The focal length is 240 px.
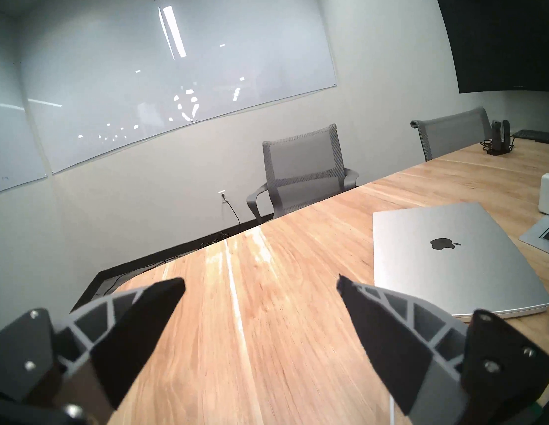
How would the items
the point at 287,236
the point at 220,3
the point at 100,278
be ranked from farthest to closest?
the point at 100,278 → the point at 220,3 → the point at 287,236

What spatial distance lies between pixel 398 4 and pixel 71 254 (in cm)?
341.1

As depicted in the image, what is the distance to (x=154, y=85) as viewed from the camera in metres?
2.043

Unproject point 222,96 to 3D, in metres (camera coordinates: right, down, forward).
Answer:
(-0.489, -1.111, 2.215)

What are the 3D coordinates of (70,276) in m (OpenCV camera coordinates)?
(-1.888, 0.595, 1.902)

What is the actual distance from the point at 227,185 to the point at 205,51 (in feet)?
4.197

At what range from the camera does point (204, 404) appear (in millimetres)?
236

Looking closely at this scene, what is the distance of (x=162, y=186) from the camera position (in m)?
2.281

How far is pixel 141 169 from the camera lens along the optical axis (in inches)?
86.34

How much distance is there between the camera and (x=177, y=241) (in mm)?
2452

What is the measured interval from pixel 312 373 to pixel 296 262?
232 millimetres

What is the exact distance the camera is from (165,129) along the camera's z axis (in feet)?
7.097

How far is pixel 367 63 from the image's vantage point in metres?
1.936

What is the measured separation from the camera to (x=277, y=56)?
7.353 feet

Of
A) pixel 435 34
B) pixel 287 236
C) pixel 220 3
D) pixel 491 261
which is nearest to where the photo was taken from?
pixel 491 261

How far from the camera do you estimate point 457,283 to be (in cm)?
28.7

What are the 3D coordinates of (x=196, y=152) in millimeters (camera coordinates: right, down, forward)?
(-750, -589, 2288)

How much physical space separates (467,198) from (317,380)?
0.530 meters

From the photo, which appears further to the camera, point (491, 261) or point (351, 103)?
point (351, 103)

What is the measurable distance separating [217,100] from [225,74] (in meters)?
0.251

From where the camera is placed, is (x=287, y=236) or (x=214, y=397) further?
(x=287, y=236)

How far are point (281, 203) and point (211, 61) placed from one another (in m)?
1.620

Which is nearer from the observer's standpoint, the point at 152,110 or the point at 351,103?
the point at 152,110
